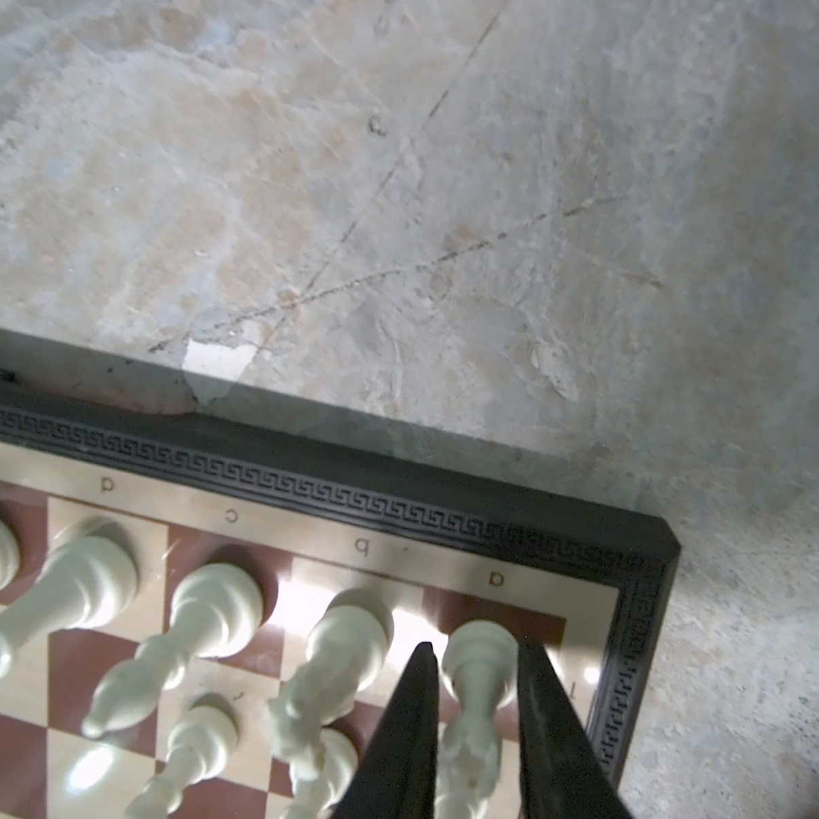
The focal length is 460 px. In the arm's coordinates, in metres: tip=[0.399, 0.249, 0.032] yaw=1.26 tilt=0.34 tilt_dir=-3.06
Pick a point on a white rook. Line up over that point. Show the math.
White rook: at (476, 681)
Spot straight below the gripper: (469, 667)
Gap right in the image ≈ 0.002 m
Gap up in the image ≈ 0.000 m
Image right, in the arm's axes = (cos(yaw), sin(yaw)) = (cos(1.26), sin(1.26)) = (0.306, 0.952)
Image up, in the arm's axes = (-sin(yaw), cos(yaw)) = (-0.952, 0.306)
Move = gap right · image right + gap up · image up = 0.002 · (0.306, 0.952) + 0.000 · (-0.952, 0.306) = (0.001, 0.002) m
Target = tip + move = (0.399, 0.249) + (0.001, 0.002) = (0.400, 0.251) m
Length of the move = √(0.001² + 0.002²) = 0.002 m
Lined up before moving (within 0.02 m)? 0.002 < 0.02, so yes
